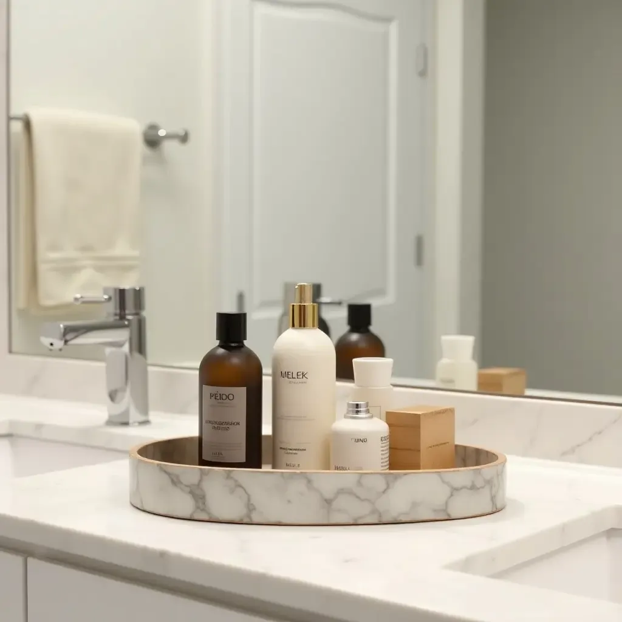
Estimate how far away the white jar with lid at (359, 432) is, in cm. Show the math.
Edge pixels: (359, 401), (359, 471)
Physical span ≈ 7.2 cm
Apparent span = 471 - 401 = 70 px
Focal length ≈ 1910 px
Distance = focal length · physical span / apparent span = 1910 · 7.2 / 70 = 196.5 cm
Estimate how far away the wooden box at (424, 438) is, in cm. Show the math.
Edge pixels: (389, 438), (455, 438)
Physical span ≈ 6.9 cm
Apparent span = 455 - 389 = 66 px
Distance = focal length · physical span / apparent span = 1910 · 6.9 / 66 = 199.7 cm
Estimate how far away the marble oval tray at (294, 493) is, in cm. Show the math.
Edge pixels: (128, 479), (505, 479)
Physical span ≈ 37.9 cm
Apparent span = 505 - 128 = 377 px
Distance = focal length · physical span / apparent span = 1910 · 37.9 / 377 = 192.0 cm
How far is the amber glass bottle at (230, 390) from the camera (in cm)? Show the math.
Edge pixels: (231, 312), (231, 468)
Physical span ≈ 16.5 cm
Apparent span = 468 - 312 = 156 px
Distance = focal length · physical span / apparent span = 1910 · 16.5 / 156 = 202.0 cm
